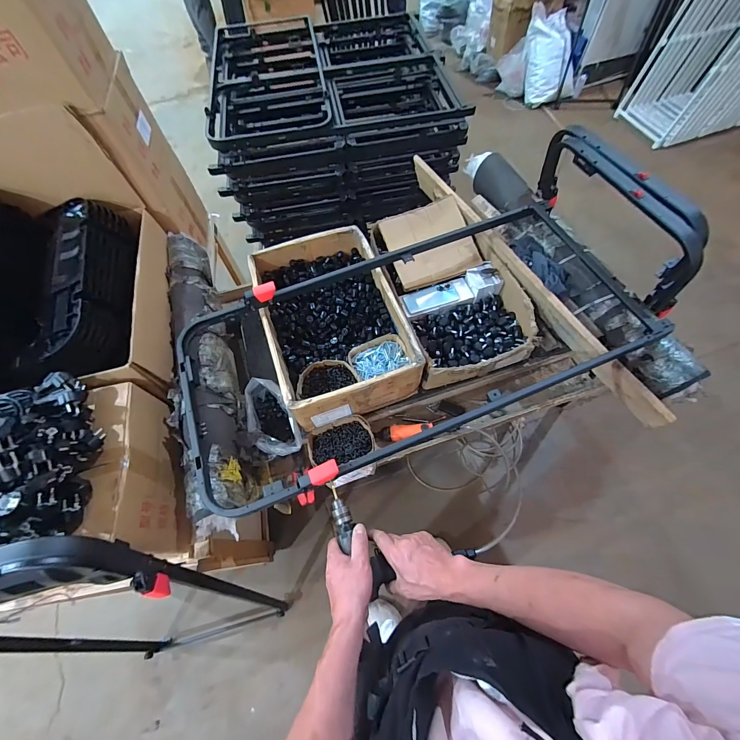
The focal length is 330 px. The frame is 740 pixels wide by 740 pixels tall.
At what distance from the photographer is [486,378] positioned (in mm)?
971

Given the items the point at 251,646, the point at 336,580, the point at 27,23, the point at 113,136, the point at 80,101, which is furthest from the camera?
the point at 251,646

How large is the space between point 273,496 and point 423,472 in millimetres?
982

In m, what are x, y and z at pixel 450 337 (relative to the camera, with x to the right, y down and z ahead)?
(0.226, -0.091, 0.941)

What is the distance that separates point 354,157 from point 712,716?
1.707 metres

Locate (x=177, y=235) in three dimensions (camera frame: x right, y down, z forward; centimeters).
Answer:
(-59.4, -41.6, 103.5)

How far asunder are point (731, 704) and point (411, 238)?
1.075 metres

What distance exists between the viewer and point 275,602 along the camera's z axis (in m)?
1.131

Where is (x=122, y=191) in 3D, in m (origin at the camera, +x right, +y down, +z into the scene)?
(-0.669, -0.482, 0.903)

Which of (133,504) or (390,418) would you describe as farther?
(390,418)

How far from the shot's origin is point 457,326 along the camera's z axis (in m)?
0.972

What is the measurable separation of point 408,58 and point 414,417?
1813 millimetres

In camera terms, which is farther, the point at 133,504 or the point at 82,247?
the point at 82,247

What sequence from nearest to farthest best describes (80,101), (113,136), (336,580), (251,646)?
(336,580), (80,101), (113,136), (251,646)

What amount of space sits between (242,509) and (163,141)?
115.1 cm

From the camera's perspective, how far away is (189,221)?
1.128 metres

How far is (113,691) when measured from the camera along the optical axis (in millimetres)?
1203

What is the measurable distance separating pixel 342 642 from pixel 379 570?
12.6 centimetres

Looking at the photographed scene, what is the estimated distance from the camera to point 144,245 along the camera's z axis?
35.53 inches

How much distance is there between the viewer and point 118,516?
0.603 m

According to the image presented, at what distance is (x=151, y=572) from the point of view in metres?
0.635

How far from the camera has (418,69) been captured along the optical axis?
1736mm

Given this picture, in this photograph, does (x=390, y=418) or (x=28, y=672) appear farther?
(x=28, y=672)
